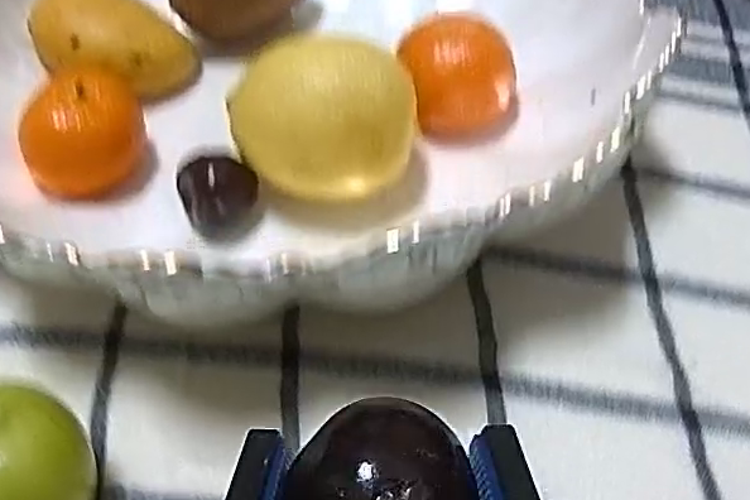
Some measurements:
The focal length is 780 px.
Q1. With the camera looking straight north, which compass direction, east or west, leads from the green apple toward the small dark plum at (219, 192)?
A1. East

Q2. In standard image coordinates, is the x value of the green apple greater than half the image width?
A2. No

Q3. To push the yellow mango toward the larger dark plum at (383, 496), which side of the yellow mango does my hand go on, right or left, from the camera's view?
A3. Left

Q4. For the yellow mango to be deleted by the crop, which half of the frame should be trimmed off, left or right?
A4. Left

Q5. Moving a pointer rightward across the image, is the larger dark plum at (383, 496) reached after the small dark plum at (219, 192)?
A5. Yes

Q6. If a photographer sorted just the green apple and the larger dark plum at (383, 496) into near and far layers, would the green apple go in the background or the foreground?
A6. The background

